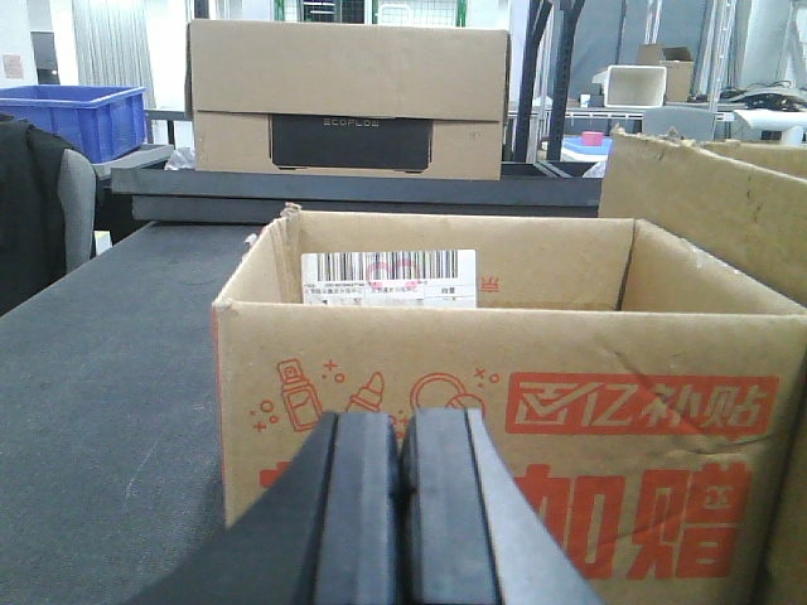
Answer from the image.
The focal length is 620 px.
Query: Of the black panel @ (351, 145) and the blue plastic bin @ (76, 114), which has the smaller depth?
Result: The black panel is nearer the lens.
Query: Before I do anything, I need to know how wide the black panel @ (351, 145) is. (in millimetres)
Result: About 72 mm across.
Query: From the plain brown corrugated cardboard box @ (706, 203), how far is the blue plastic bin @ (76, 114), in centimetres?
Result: The distance is about 145 cm.
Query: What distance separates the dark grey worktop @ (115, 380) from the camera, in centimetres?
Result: Estimated at 49 cm.
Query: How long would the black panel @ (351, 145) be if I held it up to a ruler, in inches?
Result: Somewhere around 9 in.
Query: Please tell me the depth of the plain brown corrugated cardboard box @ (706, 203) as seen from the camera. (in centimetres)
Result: Roughly 33 cm from the viewpoint.
